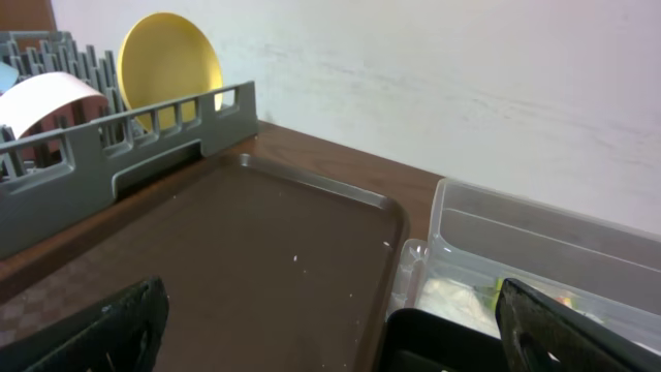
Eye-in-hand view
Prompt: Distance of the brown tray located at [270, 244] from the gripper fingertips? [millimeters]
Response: 289 mm.

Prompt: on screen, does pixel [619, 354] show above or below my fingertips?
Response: Below.

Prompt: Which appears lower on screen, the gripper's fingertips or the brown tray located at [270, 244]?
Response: The gripper's fingertips.

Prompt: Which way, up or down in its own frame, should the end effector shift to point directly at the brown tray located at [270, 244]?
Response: Down.

